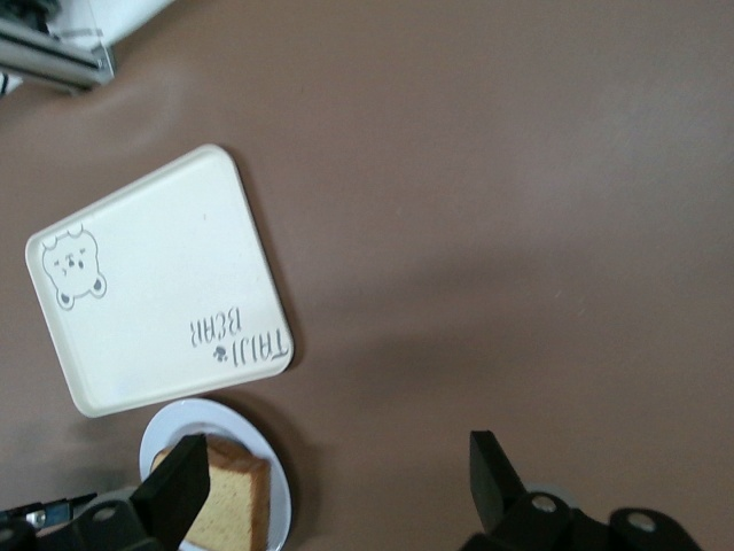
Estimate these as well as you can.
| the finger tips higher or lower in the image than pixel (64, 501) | higher |
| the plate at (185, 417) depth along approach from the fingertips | 0.355 metres |
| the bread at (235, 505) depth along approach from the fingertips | 0.283 metres |
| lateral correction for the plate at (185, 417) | left |
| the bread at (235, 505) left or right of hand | left |
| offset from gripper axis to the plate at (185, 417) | left by 0.208 metres; down by 0.151 metres |
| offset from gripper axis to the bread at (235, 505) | left by 0.129 metres; down by 0.217 metres |
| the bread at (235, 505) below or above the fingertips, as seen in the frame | below |
